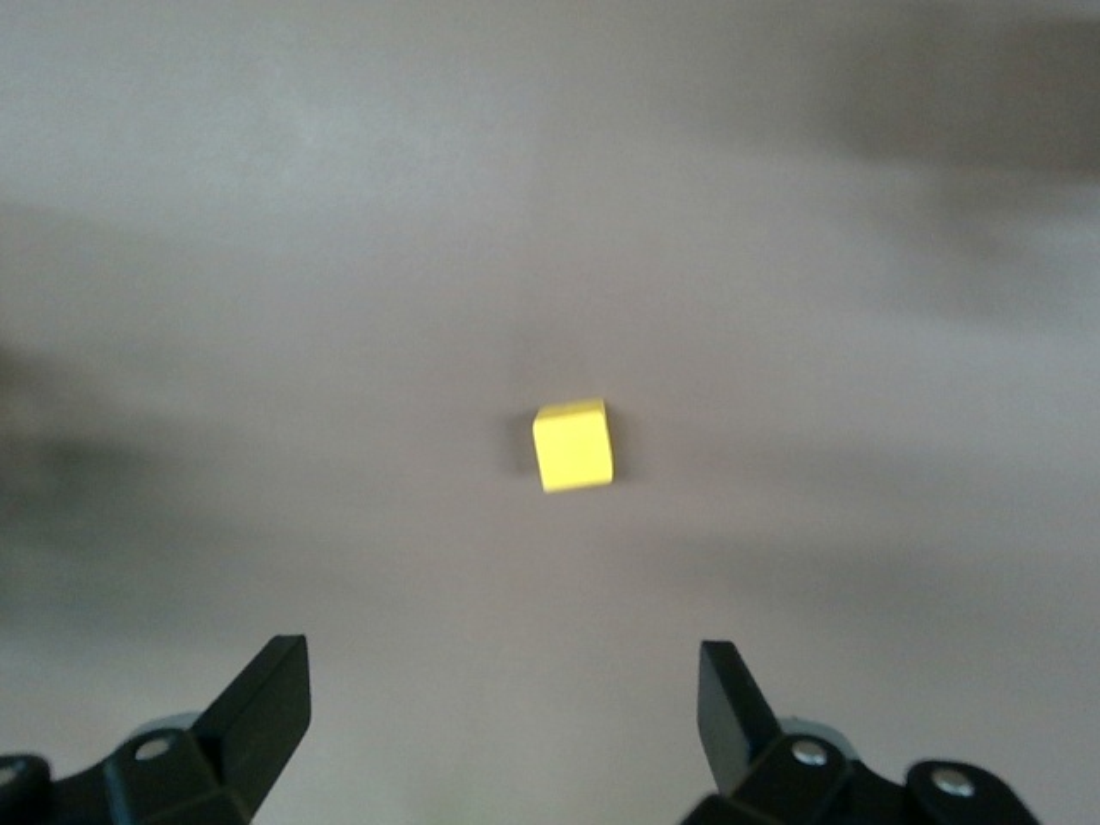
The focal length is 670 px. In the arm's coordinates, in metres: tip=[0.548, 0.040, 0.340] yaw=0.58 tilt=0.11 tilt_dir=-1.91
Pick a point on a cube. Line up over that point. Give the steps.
Cube: pixel (573, 447)
Where the gripper would land: (571, 424)
Gap right in the image ≈ 0.001 m
Gap up in the image ≈ -0.016 m
Image right, in the arm's axes = (cos(yaw), sin(yaw)) = (cos(0.58), sin(0.58)) = (0.836, 0.548)
Image up, in the arm's axes = (-sin(yaw), cos(yaw)) = (-0.548, 0.836)
Move = gap right * image right + gap up * image up = 0.001 * (0.836, 0.548) + (-0.016) * (-0.548, 0.836) = (0.010, -0.013) m
Goal = tip + move = (0.548, 0.040) + (0.010, -0.013) = (0.558, 0.027) m
Distance to move = sqrt(0.010^2 + (-0.013)^2) = 0.016 m
Lined up before the move (within 0.02 m)? 0.016 < 0.02, so yes
